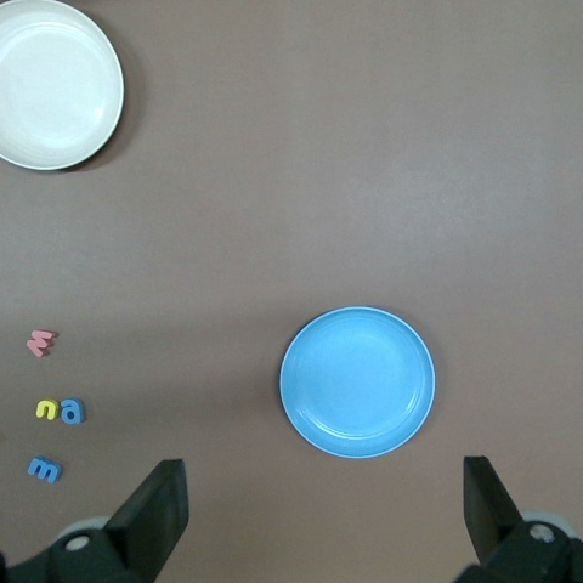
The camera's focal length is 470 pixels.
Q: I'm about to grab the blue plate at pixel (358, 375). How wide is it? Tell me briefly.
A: The blue plate at pixel (358, 375): about 19.5 centimetres.
